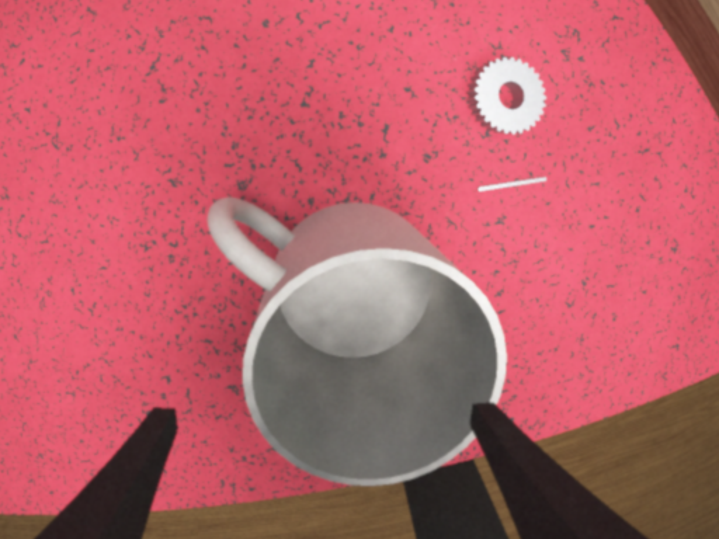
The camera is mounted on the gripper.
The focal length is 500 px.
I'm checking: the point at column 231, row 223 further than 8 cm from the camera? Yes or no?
Yes
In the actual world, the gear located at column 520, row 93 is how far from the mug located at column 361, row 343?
About 16.1 cm
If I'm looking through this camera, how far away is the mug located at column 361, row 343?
About 28.1 cm
